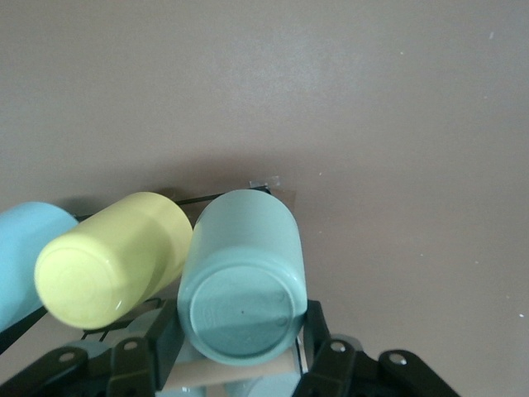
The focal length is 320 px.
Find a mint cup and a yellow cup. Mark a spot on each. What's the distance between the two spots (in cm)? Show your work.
Mint cup: pixel (245, 278), depth ≈ 13.3 cm
Yellow cup: pixel (112, 257), depth ≈ 16.2 cm
Offset in the image plane ≈ 7.0 cm
Depth offset = 16.2 - 13.3 = 2.9 cm
Straight-line distance = sqrt(offset in the image plane^2 + depth offset^2) = sqrt(7.0^2 + 2.9^2) = 7.6 cm
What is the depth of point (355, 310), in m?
0.37
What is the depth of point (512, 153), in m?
0.33
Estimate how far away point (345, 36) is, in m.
0.29
